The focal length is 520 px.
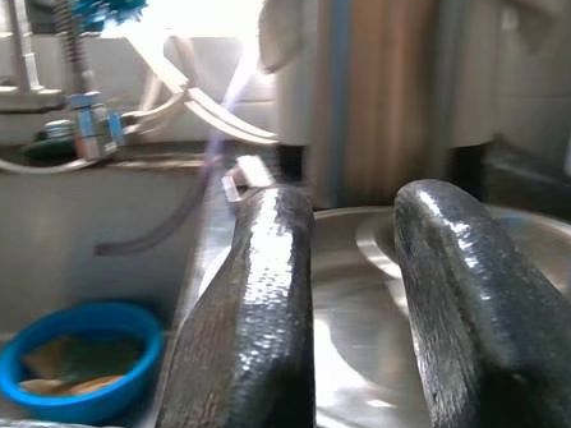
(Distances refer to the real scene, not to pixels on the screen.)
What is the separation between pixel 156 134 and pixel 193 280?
0.31m

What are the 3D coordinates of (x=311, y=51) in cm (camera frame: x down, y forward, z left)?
(-11.8, 36.7, -1.8)

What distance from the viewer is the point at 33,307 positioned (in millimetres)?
600

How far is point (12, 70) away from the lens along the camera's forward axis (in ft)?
1.84

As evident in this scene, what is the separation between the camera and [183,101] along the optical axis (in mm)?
416

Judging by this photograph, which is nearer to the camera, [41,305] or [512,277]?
[512,277]

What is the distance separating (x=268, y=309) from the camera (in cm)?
6.2

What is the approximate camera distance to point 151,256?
58.3 centimetres

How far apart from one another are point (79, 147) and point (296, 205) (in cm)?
35.0

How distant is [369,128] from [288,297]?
0.31m

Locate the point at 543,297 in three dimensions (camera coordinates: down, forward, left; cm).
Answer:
(1.0, 6.4, -3.2)

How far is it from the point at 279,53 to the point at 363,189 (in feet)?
0.47

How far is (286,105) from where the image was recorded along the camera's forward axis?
45.4cm

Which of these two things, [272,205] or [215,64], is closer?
[272,205]

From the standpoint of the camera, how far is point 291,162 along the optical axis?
480mm

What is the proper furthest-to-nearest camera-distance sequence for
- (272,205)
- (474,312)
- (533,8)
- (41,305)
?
(41,305) > (533,8) > (272,205) > (474,312)

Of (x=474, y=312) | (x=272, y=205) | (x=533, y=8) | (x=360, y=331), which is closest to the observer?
(x=474, y=312)

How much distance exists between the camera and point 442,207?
0.273 feet

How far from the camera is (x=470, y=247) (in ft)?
0.23

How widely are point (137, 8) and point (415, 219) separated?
36.1 cm

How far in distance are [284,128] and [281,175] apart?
1.74 inches

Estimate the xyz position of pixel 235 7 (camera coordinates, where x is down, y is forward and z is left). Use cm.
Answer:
(-22.5, 54.6, 5.5)
